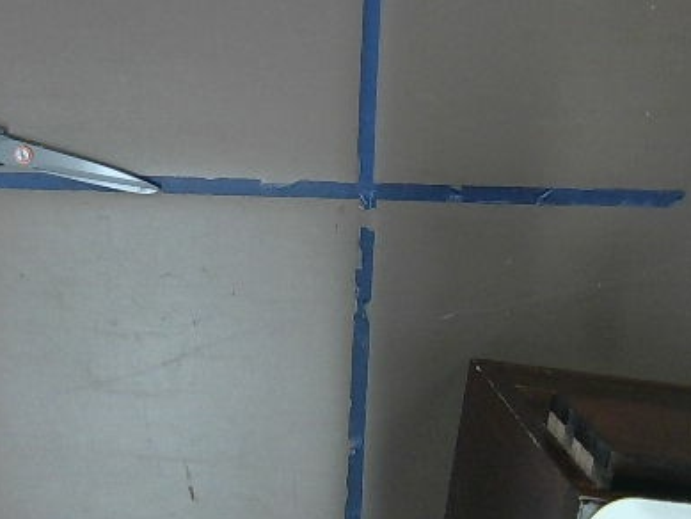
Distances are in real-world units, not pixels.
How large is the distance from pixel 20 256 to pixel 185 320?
0.353ft

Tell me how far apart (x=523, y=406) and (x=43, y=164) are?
30.3 cm

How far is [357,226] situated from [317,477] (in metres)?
0.16

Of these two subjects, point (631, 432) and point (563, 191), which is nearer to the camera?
point (631, 432)

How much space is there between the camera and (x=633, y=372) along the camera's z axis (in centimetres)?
50.9

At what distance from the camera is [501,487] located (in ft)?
1.33

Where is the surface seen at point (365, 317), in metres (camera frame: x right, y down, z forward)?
(0.012, 0.035, 0.499)

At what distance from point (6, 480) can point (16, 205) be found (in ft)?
0.58

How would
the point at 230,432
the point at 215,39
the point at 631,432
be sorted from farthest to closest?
the point at 230,432 > the point at 215,39 > the point at 631,432

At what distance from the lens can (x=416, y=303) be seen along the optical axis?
1.637 feet

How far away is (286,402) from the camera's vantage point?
0.50 metres

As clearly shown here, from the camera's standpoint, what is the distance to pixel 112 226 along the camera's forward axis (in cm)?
48.6

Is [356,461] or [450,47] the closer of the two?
[450,47]

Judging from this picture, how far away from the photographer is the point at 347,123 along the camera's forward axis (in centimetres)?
48.3

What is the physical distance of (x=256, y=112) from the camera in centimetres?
48.1

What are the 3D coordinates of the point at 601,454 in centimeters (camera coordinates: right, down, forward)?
(9.8, 7.5, 32.3)

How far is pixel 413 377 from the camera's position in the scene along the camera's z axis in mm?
505

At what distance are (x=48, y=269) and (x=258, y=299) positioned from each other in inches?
5.09

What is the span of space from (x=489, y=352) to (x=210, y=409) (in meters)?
0.17

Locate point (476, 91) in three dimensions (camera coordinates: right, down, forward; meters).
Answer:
(0.075, -0.097, 0.484)

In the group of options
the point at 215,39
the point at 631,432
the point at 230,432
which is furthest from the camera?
the point at 230,432

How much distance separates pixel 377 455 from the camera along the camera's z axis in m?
0.51

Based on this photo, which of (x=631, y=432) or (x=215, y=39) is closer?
(x=631, y=432)
